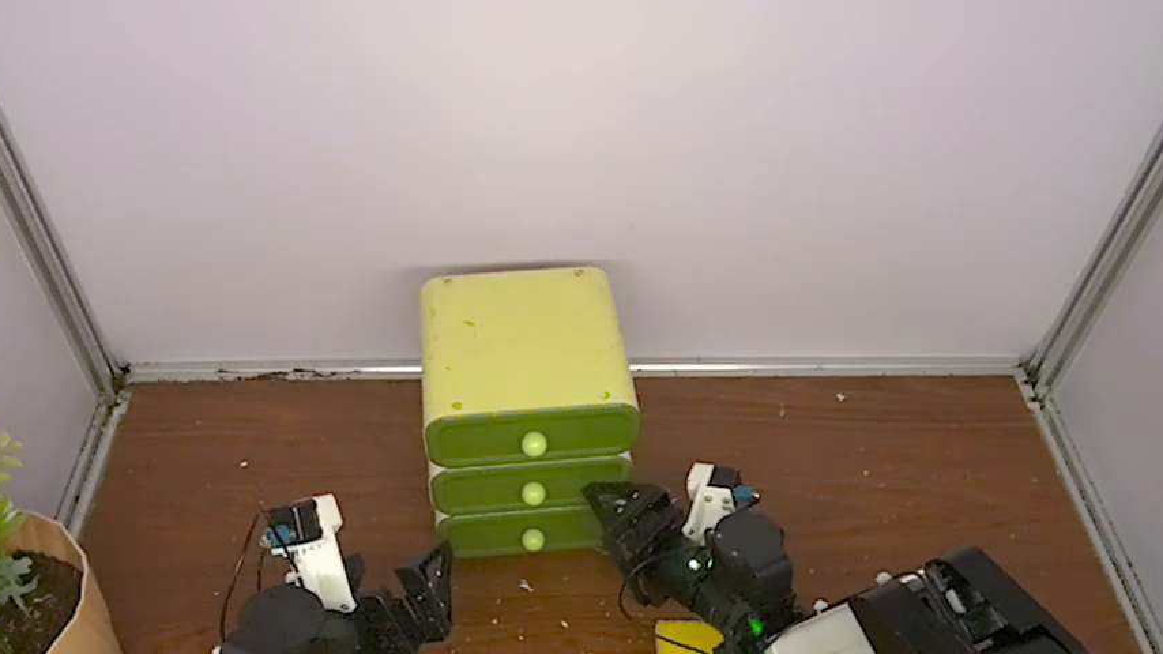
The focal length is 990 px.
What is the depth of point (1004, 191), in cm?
106.1
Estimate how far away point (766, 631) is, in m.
0.854
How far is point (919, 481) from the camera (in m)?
1.134
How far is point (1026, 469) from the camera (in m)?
1.146
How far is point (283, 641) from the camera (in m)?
0.638
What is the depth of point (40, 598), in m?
0.890
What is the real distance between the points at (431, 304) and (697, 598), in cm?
38.9
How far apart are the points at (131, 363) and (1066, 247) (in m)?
1.148
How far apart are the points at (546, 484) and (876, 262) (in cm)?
48.7
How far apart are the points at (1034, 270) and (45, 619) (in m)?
1.110
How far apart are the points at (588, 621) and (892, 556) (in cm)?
34.2
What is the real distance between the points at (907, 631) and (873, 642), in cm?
2.8
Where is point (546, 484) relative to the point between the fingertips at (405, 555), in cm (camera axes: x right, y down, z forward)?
12.5, -5.8, 12.2
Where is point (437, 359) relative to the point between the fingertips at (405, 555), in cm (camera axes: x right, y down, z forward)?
2.0, -17.8, 9.4
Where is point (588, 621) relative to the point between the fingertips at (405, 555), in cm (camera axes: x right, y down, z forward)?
16.9, 8.3, 15.7
